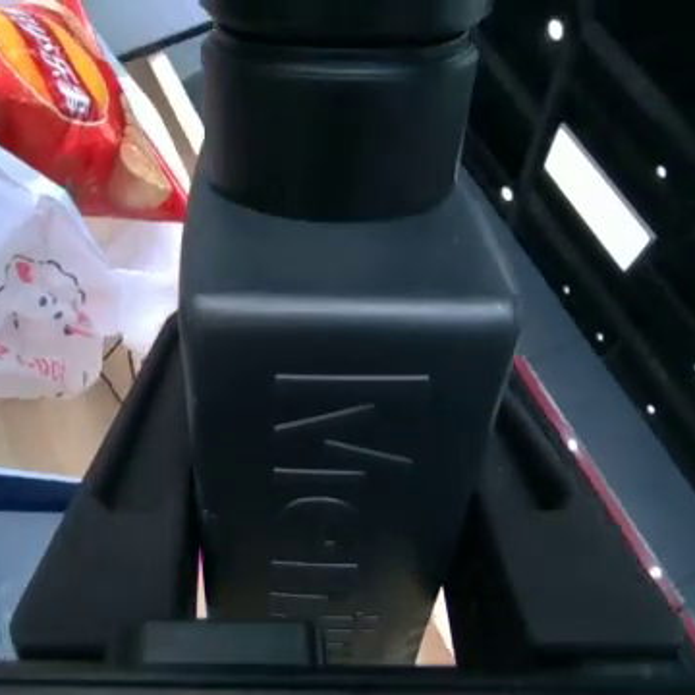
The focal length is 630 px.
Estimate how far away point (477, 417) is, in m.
0.068
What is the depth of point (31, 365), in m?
0.326
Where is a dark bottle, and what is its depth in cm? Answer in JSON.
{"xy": [350, 331], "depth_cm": 6.2}
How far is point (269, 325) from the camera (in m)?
0.062
